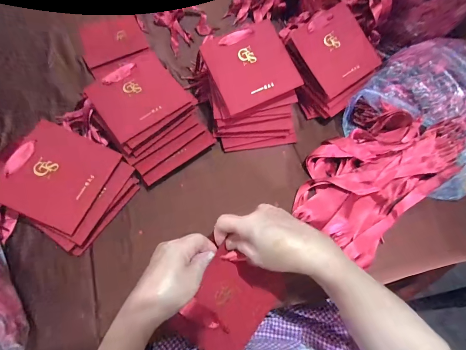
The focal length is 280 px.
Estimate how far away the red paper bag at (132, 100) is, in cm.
49.8
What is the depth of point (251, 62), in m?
0.495
